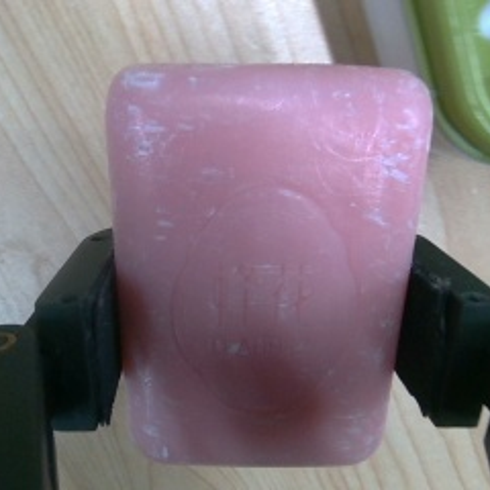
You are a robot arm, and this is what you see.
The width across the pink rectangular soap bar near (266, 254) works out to 43 mm.
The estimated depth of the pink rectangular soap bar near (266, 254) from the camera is 62 mm.
